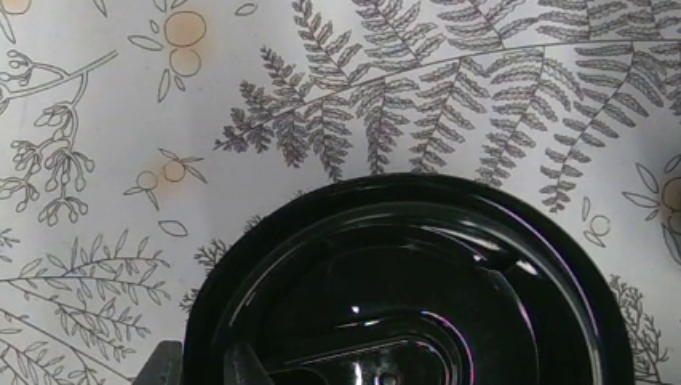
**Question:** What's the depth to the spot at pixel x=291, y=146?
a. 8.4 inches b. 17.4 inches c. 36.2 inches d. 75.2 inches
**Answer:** a

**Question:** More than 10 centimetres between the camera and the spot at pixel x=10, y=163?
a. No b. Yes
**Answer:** b

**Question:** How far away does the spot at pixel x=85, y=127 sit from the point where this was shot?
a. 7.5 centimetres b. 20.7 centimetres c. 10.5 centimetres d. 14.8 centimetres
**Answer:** b

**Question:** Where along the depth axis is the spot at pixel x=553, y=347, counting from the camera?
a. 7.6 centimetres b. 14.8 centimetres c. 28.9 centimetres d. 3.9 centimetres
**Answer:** b

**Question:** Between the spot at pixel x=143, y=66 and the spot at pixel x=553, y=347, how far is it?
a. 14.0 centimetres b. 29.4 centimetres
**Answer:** a

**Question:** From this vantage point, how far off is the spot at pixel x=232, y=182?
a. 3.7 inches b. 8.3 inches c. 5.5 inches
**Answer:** b

